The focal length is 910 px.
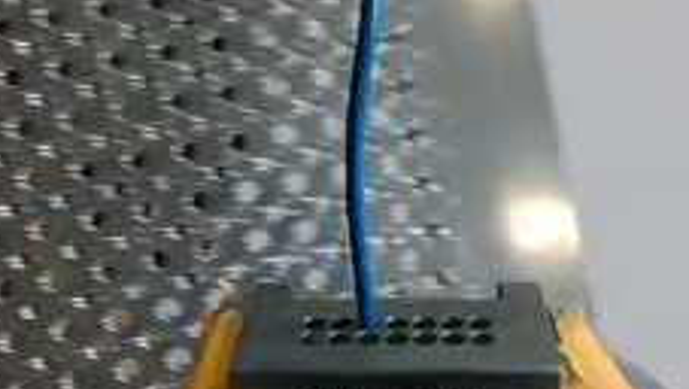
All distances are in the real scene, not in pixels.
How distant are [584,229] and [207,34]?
179 millimetres

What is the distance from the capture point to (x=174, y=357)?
14.36 inches

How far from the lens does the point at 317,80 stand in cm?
37.2

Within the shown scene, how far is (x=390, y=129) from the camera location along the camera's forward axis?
373mm

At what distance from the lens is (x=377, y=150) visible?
372mm

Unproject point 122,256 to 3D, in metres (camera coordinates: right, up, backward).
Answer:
(-0.087, -0.025, -0.363)

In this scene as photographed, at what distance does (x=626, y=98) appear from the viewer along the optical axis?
0.394 m

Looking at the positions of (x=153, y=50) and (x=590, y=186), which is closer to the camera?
(x=153, y=50)

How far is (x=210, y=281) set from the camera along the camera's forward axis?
1.199 ft

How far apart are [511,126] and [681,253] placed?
0.327ft

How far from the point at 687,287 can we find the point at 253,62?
0.214 metres

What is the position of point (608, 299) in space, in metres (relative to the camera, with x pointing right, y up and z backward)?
(0.116, -0.046, -0.396)

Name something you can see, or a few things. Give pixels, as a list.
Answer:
- connector (396, 360)

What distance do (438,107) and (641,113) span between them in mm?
93

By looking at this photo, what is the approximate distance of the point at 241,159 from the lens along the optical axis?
1.204ft

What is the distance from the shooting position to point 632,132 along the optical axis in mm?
395

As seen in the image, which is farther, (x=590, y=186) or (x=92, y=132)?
(x=590, y=186)
